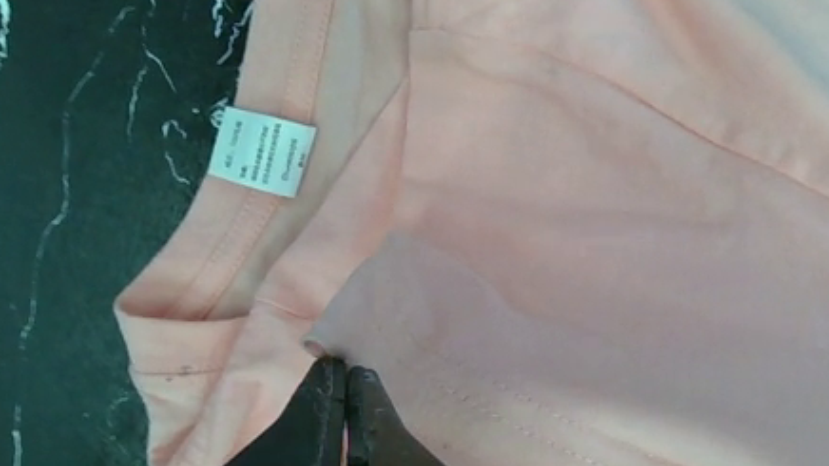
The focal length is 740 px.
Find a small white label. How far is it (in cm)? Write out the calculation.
Pixel: (261, 153)
Opposite edges: (218, 140), (304, 163)
Size in the image = √((304 - 218)² + (163 - 140)²) = 89 px
Real size ≈ 3.2 cm
Depth = focal length × real size / size in the image = 740 × 3.2 / 89 = 26.6 cm
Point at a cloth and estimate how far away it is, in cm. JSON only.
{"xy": [656, 158], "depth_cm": 23.3}
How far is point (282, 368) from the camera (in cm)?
24.8
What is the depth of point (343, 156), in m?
0.255
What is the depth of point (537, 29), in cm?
22.8
